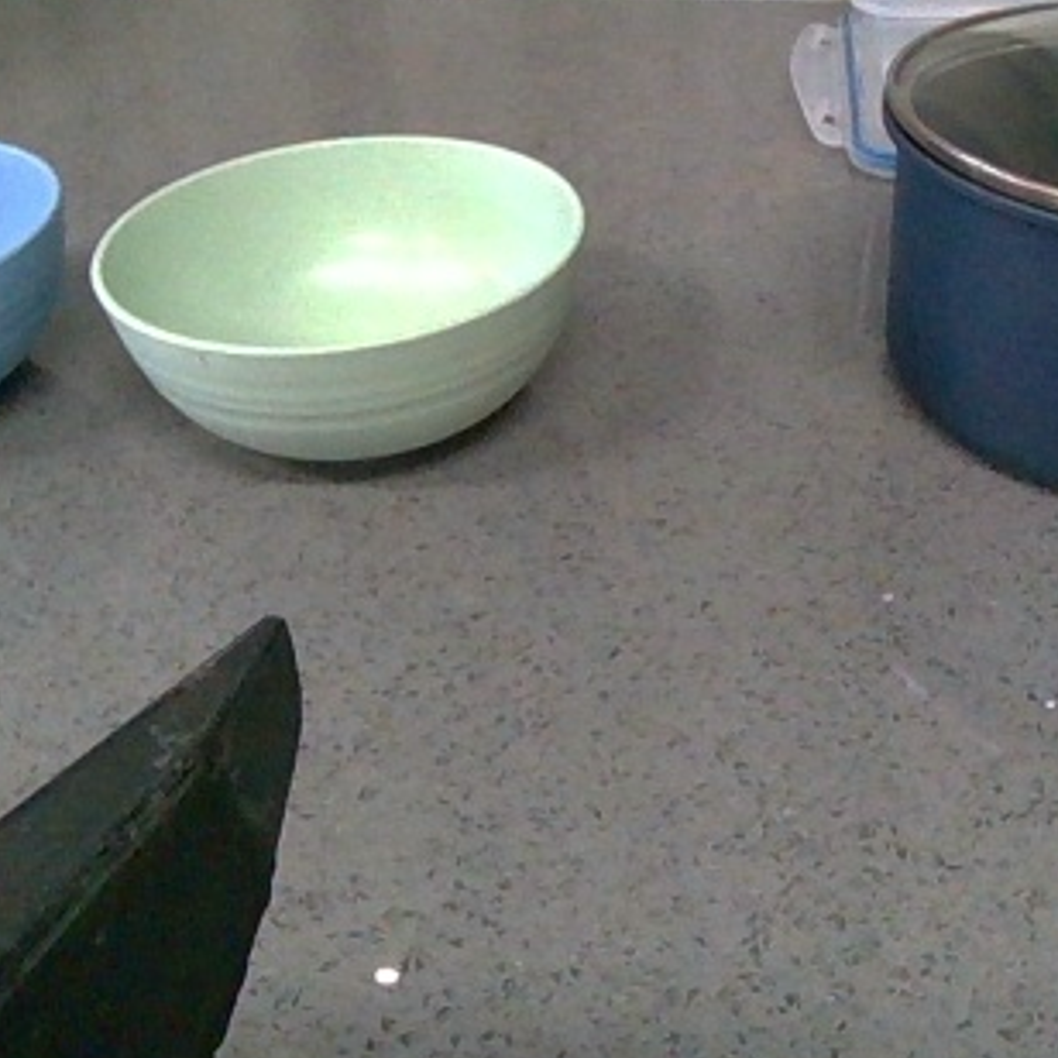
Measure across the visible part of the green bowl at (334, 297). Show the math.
Actual span ≈ 12.4 cm
Opposite edges: (101, 298), (568, 298)
Span in the image = 568 - 101 = 467 px
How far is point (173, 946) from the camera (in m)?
0.081
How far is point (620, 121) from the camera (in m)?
0.613
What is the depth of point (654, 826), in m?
0.277
